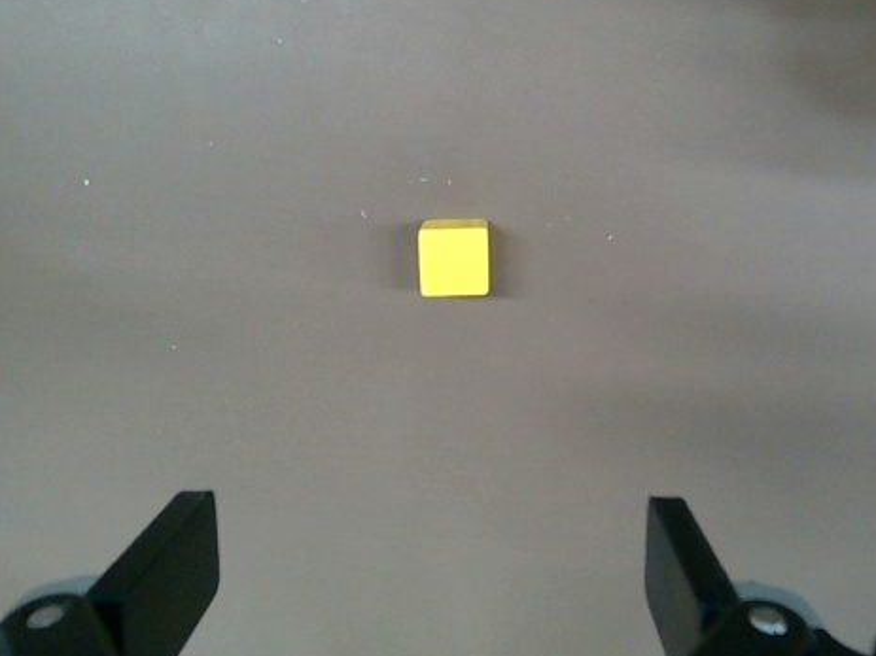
* **gripper advance to level with the yellow block:** 35.9 centimetres
